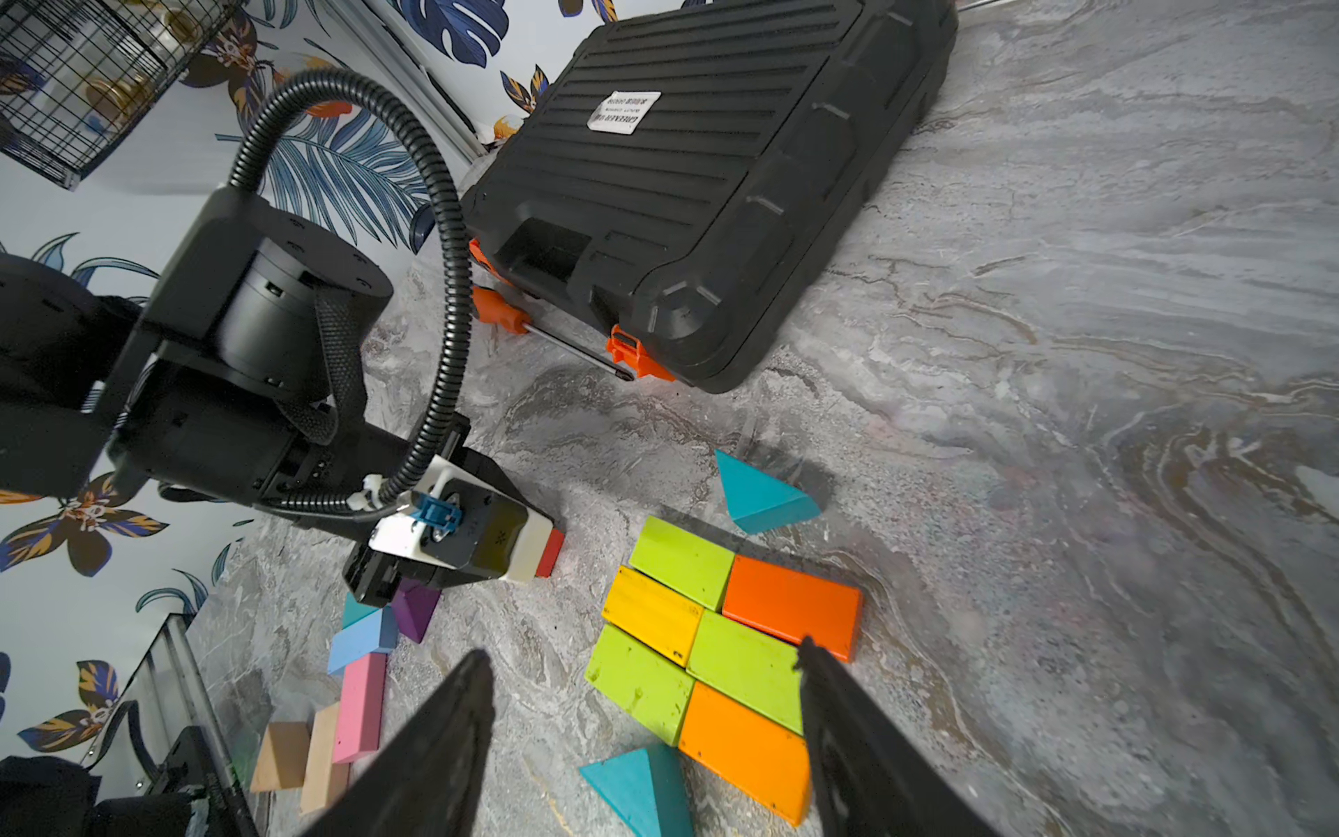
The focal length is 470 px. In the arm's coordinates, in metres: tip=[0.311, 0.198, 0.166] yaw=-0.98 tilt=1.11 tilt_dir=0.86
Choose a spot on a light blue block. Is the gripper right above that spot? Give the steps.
Light blue block: pixel (764, 503)
Spot straight below the gripper: (815, 711)
Error right in the image: about -0.003 m
Error up in the image: about 0.080 m
Image right, in the arm's axes = (cos(yaw), sin(yaw)) = (cos(-0.98), sin(-0.98)) = (0.557, -0.830)
Image up, in the arm's axes = (-sin(yaw), cos(yaw)) = (0.830, 0.557)
Move = error right * image right + error up * image up = -0.003 * (0.557, -0.830) + 0.080 * (0.830, 0.557) = (0.065, 0.047) m
New position = tip + move = (0.311, 0.198) + (0.065, 0.047) = (0.376, 0.245) m
Length of the move = sqrt(0.065^2 + 0.047^2) = 0.080 m
Lined up (within 0.02 m)? 0.080 >= 0.02, so no
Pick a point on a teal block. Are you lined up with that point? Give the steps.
Teal block: pixel (639, 780)
Spot straight below the gripper: (815, 711)
Error right in the image: about -0.077 m
Error up in the image: about -0.024 m
Image right, in the arm's axes = (cos(yaw), sin(yaw)) = (cos(-0.98), sin(-0.98)) = (0.557, -0.830)
Image up, in the arm's axes = (-sin(yaw), cos(yaw)) = (0.830, 0.557)
Move = error right * image right + error up * image up = -0.077 * (0.557, -0.830) + (-0.024) * (0.830, 0.557) = (-0.063, 0.051) m
New position = tip + move = (0.311, 0.198) + (-0.063, 0.051) = (0.248, 0.249) m
Length of the move = sqrt((-0.063)^2 + 0.051^2) = 0.081 m
Lined up (within 0.02 m)? 0.081 >= 0.02, so no
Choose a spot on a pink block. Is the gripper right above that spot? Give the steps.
Pink block: pixel (365, 672)
Spot straight below the gripper: (815, 711)
Error right in the image: about -0.319 m
Error up in the image: about 0.026 m
Image right, in the arm's axes = (cos(yaw), sin(yaw)) = (cos(-0.98), sin(-0.98)) = (0.557, -0.830)
Image up, in the arm's axes = (-sin(yaw), cos(yaw)) = (0.830, 0.557)
Move = error right * image right + error up * image up = -0.319 * (0.557, -0.830) + 0.026 * (0.830, 0.557) = (-0.156, 0.279) m
New position = tip + move = (0.311, 0.198) + (-0.156, 0.279) = (0.155, 0.477) m
Length of the move = sqrt((-0.156)^2 + 0.279^2) = 0.320 m
Lined up (within 0.02 m)? 0.320 >= 0.02, so no
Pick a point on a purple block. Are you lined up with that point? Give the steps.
Purple block: pixel (415, 602)
Spot straight below the gripper: (815, 711)
Error right in the image: about -0.276 m
Error up in the image: about 0.068 m
Image right, in the arm's axes = (cos(yaw), sin(yaw)) = (cos(-0.98), sin(-0.98)) = (0.557, -0.830)
Image up, in the arm's axes = (-sin(yaw), cos(yaw)) = (0.830, 0.557)
Move = error right * image right + error up * image up = -0.276 * (0.557, -0.830) + 0.068 * (0.830, 0.557) = (-0.097, 0.267) m
New position = tip + move = (0.311, 0.198) + (-0.097, 0.267) = (0.214, 0.465) m
Length of the move = sqrt((-0.097)^2 + 0.267^2) = 0.284 m
Lined up (within 0.02 m)? 0.284 >= 0.02, so no
